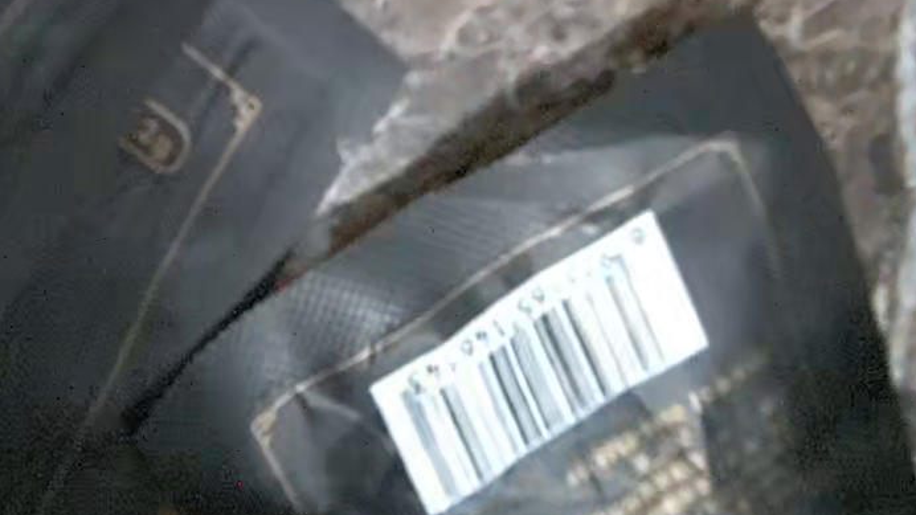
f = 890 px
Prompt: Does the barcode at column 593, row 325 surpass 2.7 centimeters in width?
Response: no

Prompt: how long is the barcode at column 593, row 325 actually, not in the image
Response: 3.4 centimeters

